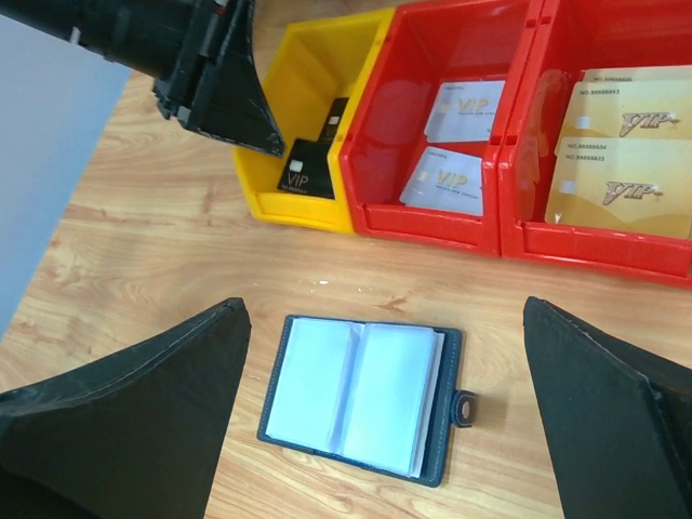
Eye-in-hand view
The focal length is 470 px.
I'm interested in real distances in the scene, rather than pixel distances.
the spot at pixel (243, 296) to the spot at pixel (193, 311) straight line	6.8 cm
camera-to-spot at pixel (281, 196) distance	40.8 cm
distance from the spot at pixel (281, 196) to the spot at pixel (120, 195)	35.1 cm
nearest to cam (the spot at pixel (120, 195)|the spot at pixel (264, 231))	the spot at pixel (264, 231)
distance camera to the spot at pixel (183, 273)	51.7 cm
the spot at pixel (193, 311) distance from lens	48.4 cm
shallower of the spot at pixel (243, 296) and the spot at pixel (570, 193)	the spot at pixel (570, 193)
